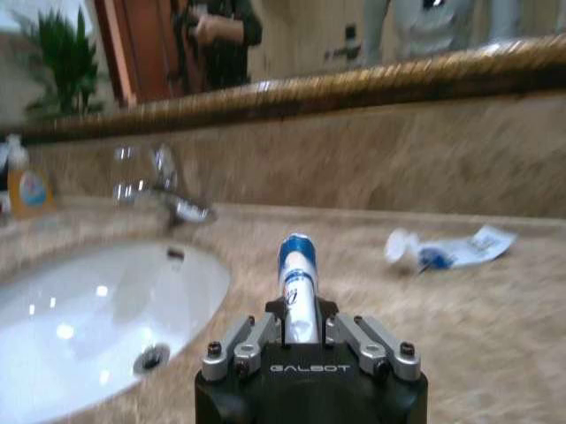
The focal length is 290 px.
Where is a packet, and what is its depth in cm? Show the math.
Location: (451, 246)
Opposite edges: (384, 250), (509, 246)
Size in the image = √((509 − 384)² + (250 − 246)²) = 125 px
Physical size ≈ 15.0 cm
Depth = focal length × physical size ÷ size in the image = 290 × 15.0 ÷ 125 = 34.8 cm
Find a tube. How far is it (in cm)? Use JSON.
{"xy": [297, 283], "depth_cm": 21.7}
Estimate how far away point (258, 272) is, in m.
0.383
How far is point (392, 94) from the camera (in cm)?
42.9
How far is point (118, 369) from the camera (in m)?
0.298
